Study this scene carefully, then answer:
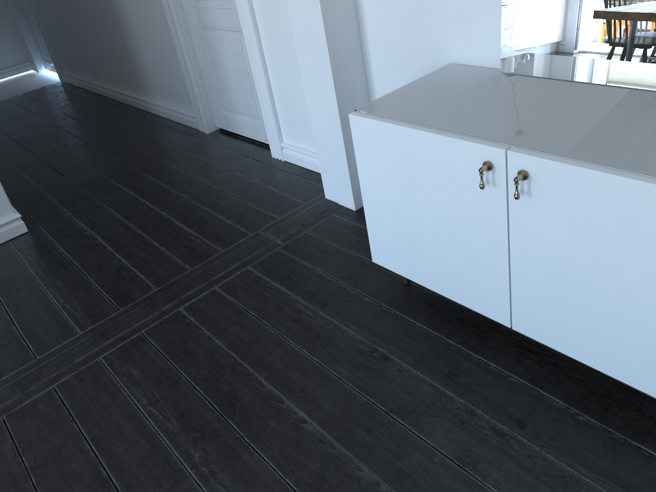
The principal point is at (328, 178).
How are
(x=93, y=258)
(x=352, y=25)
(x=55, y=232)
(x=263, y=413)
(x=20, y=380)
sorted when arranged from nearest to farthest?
(x=263, y=413), (x=20, y=380), (x=352, y=25), (x=93, y=258), (x=55, y=232)

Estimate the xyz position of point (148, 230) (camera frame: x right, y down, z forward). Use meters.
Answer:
(-0.94, 0.27, 2.95)

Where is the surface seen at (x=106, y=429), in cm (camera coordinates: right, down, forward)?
(-71, 81, 181)

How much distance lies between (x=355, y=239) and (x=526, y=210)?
1.13 metres

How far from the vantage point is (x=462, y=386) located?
1.73m

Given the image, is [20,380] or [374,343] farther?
[20,380]

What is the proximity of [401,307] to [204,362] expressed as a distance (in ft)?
2.43

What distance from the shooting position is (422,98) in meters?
7.04

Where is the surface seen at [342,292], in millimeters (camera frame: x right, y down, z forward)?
(57, 449, 2226)

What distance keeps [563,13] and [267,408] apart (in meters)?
1.54

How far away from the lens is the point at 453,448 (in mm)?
1545

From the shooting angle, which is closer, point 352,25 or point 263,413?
point 263,413

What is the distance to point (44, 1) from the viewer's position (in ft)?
18.9

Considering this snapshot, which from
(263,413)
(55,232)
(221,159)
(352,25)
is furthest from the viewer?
(221,159)

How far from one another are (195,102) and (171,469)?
9.17 ft

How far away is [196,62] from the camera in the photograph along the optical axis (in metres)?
3.90

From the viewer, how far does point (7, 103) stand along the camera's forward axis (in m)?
5.96

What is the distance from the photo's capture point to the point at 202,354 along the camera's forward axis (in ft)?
6.71

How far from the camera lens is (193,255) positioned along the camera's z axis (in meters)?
2.66

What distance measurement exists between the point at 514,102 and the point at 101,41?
5.22 m

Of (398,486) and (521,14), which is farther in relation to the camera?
(521,14)

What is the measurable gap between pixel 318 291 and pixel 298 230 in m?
0.49

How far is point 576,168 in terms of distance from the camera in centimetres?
133
